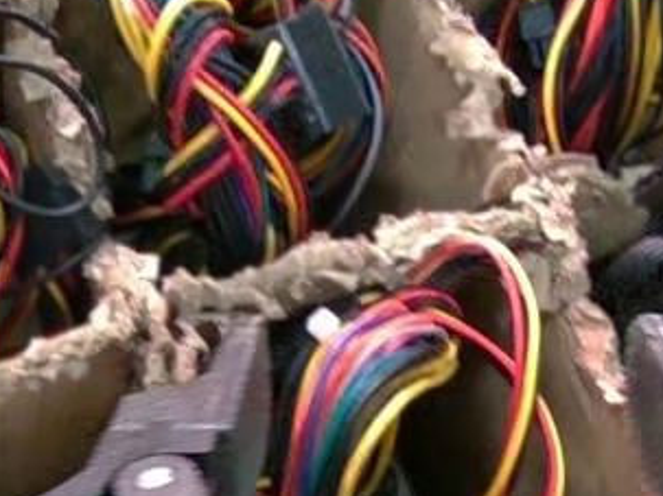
Does the camera see the spot at (464, 237) at a greater distance than the spot at (125, 444)?
Yes.

What's the depth to the spot at (480, 398)? Use a full sentence.
The depth of the spot at (480, 398) is 218 mm.

how far away is the spot at (565, 355) from the camera in this shot
Use a full sentence.
Along the camera's viewing axis, the spot at (565, 355) is 204 mm out.

Which one is more distant from the lens: the spot at (530, 372) or the spot at (156, 418)? Use a full sentence.
Between the spot at (530, 372) and the spot at (156, 418), the object deeper in the scene is the spot at (530, 372).

What's the spatial distance between the spot at (495, 191) and the spot at (125, 444)? Use a full sentence.
The spot at (495, 191) and the spot at (125, 444) are 119 mm apart.

Need depth of the spot at (495, 191) from the camera. Use a full sentence.
The spot at (495, 191) has a depth from the camera of 214 mm.

